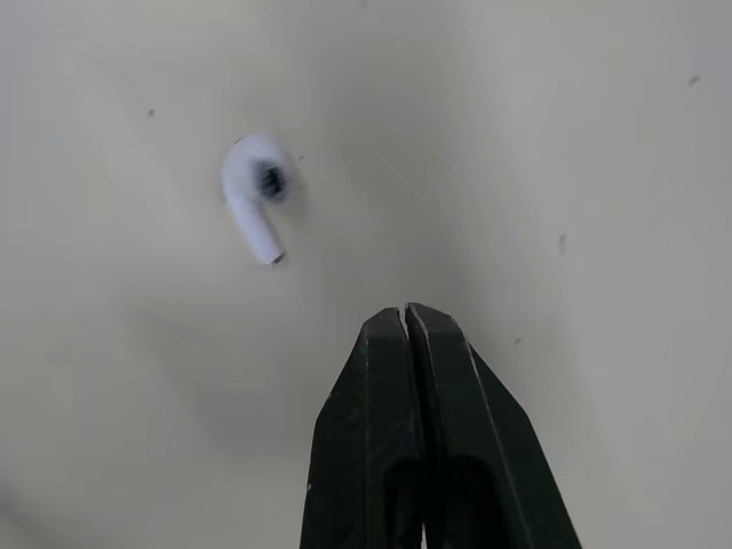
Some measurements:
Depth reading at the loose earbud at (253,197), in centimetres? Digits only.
11.1

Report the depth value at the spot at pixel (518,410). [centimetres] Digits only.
6.7

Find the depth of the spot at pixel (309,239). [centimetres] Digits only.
11.7

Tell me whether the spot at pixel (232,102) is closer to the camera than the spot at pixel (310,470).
no

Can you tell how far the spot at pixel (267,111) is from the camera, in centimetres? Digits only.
10.6

